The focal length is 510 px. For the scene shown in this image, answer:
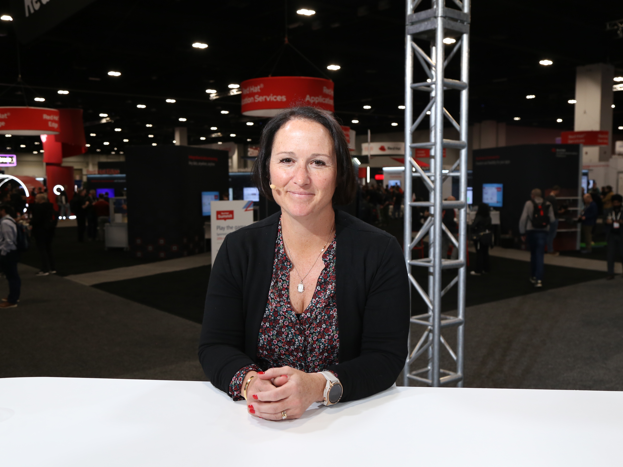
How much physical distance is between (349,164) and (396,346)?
1.65 feet

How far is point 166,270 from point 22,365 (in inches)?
192

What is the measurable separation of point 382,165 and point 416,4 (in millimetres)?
23056

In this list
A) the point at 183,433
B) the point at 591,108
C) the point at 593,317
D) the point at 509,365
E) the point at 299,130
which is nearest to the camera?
the point at 183,433

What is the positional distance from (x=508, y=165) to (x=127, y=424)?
460 inches

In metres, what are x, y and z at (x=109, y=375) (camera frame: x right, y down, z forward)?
(-1.59, 1.12, 4.02)

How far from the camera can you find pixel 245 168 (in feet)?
68.9

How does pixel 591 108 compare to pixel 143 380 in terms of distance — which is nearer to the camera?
pixel 143 380

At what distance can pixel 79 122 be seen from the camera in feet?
46.6

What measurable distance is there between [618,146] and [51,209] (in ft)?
72.5

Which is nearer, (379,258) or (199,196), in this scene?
(379,258)

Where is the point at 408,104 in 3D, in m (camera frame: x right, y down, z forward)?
(0.64, -0.85, 3.36)

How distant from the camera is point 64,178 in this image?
61.5 ft

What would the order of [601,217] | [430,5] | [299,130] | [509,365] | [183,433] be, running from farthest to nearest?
[601,217]
[430,5]
[509,365]
[299,130]
[183,433]

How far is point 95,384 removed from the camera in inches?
50.5

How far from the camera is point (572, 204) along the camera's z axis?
11.1 m

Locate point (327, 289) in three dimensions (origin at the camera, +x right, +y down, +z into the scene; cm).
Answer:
(4, 15, 136)

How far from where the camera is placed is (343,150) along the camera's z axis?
53.4 inches

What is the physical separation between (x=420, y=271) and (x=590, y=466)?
8.38 metres

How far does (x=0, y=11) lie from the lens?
8640 mm

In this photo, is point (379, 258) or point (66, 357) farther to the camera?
point (66, 357)

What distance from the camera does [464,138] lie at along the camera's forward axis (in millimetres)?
3375

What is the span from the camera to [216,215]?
5.89 meters
